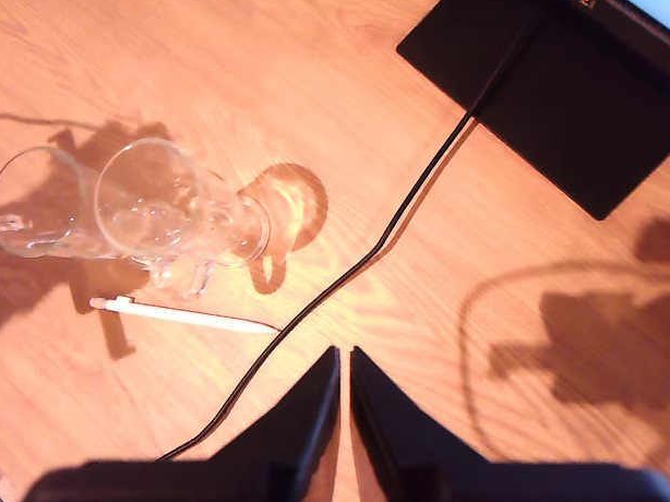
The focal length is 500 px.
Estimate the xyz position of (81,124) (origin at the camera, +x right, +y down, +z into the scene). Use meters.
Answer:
(-0.209, -0.104, 0.413)

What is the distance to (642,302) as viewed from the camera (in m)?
0.309

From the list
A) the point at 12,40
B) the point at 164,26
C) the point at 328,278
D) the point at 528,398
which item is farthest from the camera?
the point at 12,40

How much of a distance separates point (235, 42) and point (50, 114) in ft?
0.556

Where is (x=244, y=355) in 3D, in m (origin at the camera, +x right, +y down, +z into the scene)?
(-0.065, 0.075, 0.358)

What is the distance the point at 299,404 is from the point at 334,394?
0.035 ft

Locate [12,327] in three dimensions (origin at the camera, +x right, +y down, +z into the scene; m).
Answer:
(-0.259, 0.062, 0.402)

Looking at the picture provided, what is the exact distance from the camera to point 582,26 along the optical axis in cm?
33.4

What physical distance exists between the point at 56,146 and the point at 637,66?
440 mm

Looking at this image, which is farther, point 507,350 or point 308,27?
point 308,27

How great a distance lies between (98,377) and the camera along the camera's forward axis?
0.380 metres

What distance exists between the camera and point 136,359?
1.231 feet

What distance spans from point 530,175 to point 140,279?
0.967ft

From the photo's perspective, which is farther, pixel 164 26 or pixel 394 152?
pixel 164 26

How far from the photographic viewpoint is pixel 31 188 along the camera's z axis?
411 mm

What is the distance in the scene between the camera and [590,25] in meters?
0.333

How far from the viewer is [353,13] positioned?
1.234ft

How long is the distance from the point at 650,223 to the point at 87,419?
16.44 inches

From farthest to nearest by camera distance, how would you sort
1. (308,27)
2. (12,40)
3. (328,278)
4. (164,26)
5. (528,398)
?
1. (12,40)
2. (164,26)
3. (308,27)
4. (328,278)
5. (528,398)

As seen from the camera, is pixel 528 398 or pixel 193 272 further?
pixel 193 272

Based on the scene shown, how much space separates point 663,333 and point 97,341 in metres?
0.393

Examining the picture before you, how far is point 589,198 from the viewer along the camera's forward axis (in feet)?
1.052

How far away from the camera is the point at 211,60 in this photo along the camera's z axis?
0.396 m
